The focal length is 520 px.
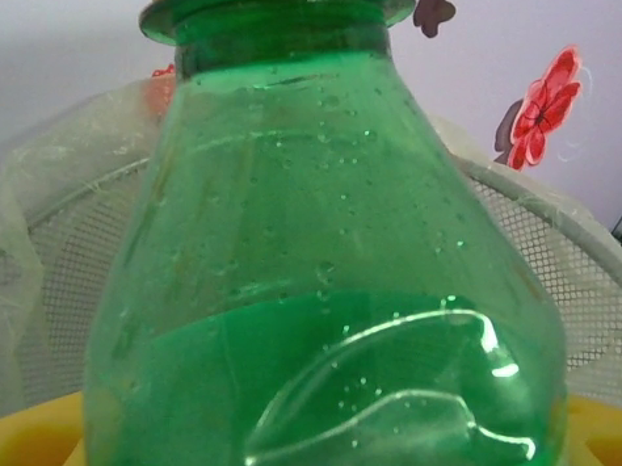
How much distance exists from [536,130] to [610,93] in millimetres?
91

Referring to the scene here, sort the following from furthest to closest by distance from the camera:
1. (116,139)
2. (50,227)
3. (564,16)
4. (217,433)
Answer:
(564,16) > (116,139) > (50,227) > (217,433)

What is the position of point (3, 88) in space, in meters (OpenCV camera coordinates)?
(-0.130, -0.061, 0.218)

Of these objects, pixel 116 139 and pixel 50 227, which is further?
pixel 116 139

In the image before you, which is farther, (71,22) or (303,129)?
(71,22)

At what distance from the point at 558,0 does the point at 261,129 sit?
0.360 m

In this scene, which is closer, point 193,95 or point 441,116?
point 193,95

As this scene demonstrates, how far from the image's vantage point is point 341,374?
54 millimetres

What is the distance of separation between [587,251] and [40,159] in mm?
230

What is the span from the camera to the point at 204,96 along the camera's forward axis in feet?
0.225

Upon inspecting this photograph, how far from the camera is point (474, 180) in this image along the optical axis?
0.249m

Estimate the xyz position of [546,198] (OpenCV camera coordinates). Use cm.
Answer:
(10.8, -1.6, 23.0)

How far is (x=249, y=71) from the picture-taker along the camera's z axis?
6.7 centimetres

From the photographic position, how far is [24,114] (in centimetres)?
22.9

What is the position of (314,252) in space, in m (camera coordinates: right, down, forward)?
(0.000, 0.002, 0.058)

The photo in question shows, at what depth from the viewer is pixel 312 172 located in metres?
0.061

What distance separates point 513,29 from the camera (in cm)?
33.9

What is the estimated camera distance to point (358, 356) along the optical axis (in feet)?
0.180

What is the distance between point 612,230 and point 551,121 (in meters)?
0.327

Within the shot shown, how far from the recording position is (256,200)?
61 mm

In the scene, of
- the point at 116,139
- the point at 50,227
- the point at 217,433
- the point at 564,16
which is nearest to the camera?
the point at 217,433
